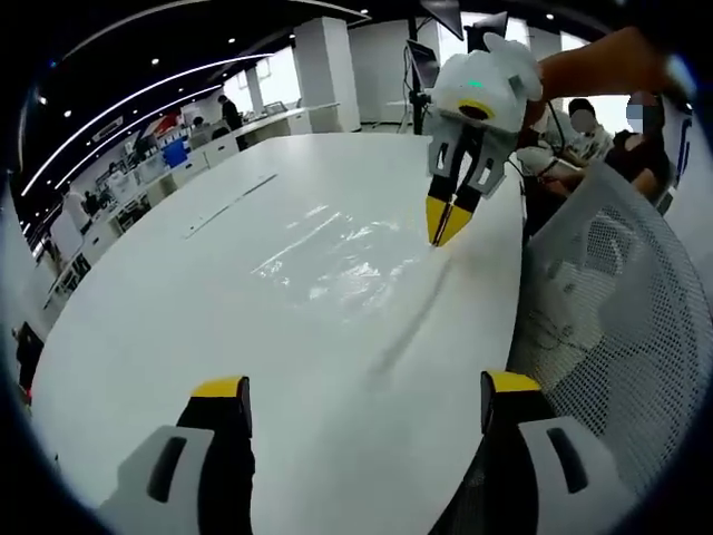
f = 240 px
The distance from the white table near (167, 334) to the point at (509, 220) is 54 cm.
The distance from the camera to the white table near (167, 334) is 23 cm.
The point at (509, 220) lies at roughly 32 cm from the camera.
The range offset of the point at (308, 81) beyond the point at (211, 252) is 340 cm.
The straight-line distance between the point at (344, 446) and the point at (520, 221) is 39 cm.
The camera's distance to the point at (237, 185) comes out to 58 cm.
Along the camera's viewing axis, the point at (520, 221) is 32 cm out.
